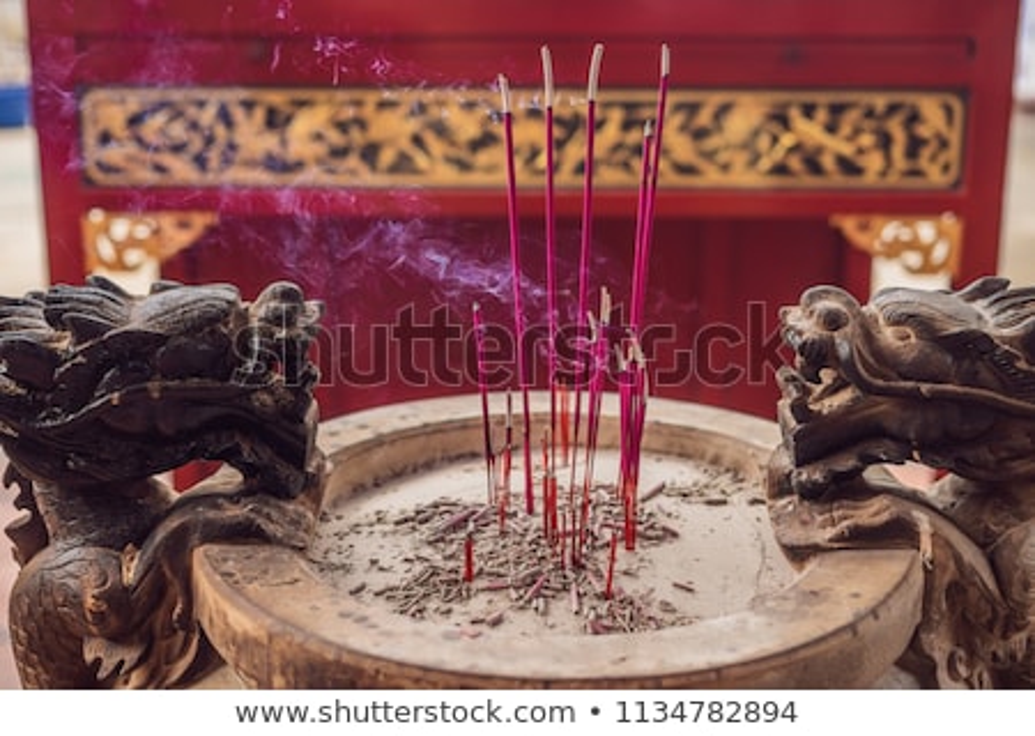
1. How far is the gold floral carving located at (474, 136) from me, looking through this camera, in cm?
~209.9 centimetres.
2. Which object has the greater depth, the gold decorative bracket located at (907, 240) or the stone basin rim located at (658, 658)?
The gold decorative bracket.
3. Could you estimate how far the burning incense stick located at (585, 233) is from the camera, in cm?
~127.6 centimetres.
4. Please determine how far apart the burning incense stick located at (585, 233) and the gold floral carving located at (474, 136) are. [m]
~0.844 metres.
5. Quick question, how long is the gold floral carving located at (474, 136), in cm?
~95.0 centimetres.
